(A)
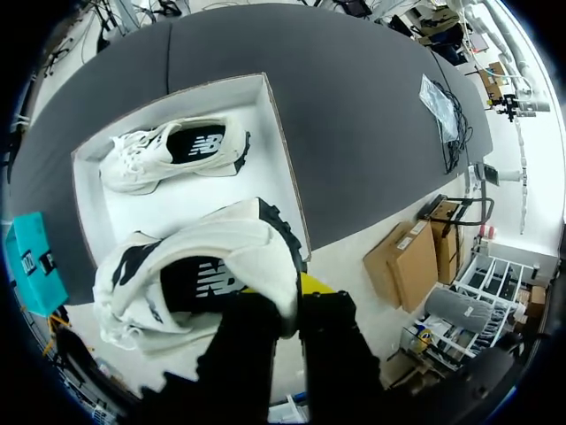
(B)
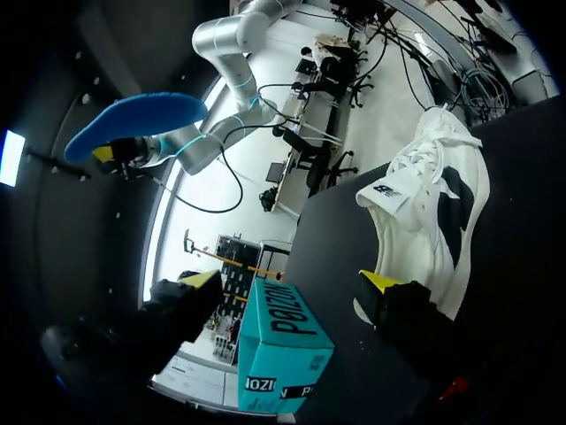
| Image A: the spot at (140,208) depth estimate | 11.0 inches |
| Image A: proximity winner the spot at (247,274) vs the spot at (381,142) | The spot at (247,274) |
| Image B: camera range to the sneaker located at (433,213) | 4.7 inches |
